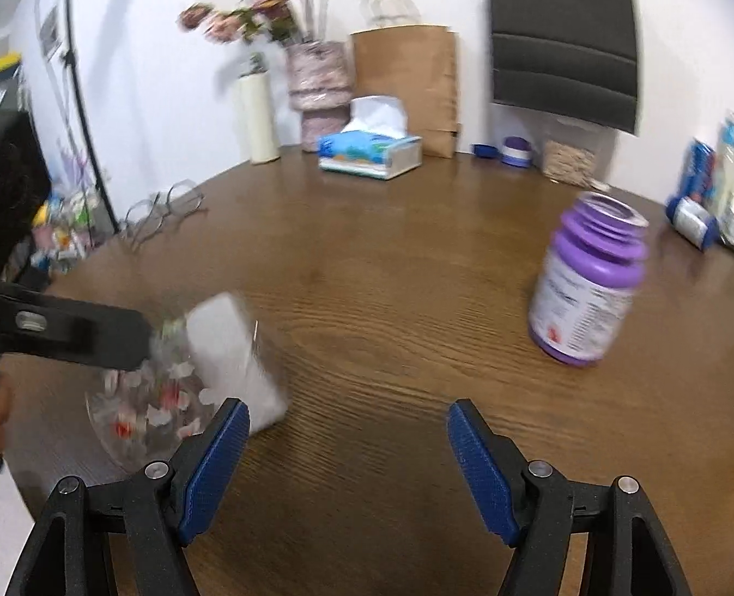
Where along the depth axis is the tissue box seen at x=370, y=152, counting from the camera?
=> Around 0.452 m.
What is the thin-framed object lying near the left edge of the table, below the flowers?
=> It is a pair of eyeglasses.
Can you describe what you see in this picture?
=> Your two blue-padded gripper fingers are in front of a brown wooden table holding a purple jar, a blue and white tissue box, a pair of glasses, a paper bag and vases with flowers, while a blurry clear container and a dark gripper-like part are at the left.
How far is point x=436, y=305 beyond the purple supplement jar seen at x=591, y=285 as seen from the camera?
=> Around 0.088 m.
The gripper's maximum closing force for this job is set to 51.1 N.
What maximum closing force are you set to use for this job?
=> My maximum closing force is set to 51.1 N.
